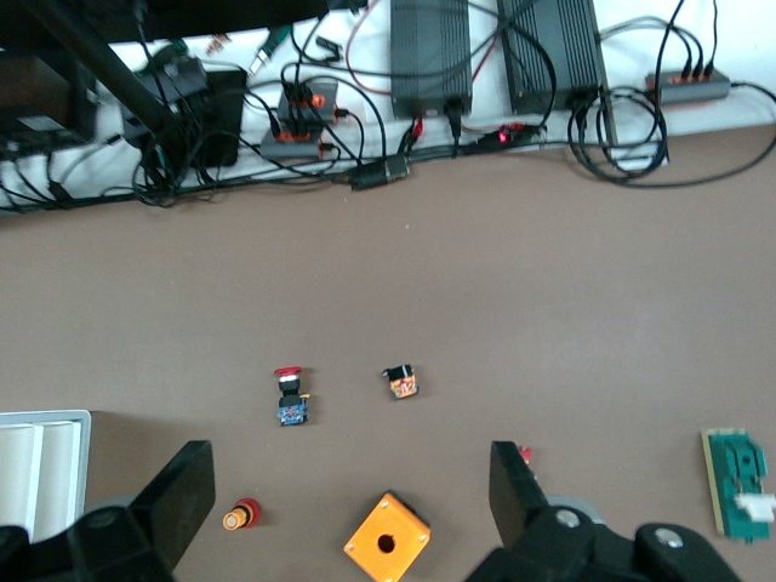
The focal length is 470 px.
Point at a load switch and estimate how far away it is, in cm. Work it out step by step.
Position in the image: (740, 483)
Endpoints: (732, 430), (750, 542)
Span in the image = sqrt((750 - 732)^2 + (542 - 430)^2) = 113 px
Physical span ≈ 12.6 cm
Depth = focal length * physical span / span in the image = 470 * 12.6 / 113 = 52.4 cm
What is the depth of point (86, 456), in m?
0.683
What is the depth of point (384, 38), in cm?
77.3
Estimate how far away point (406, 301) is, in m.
0.677
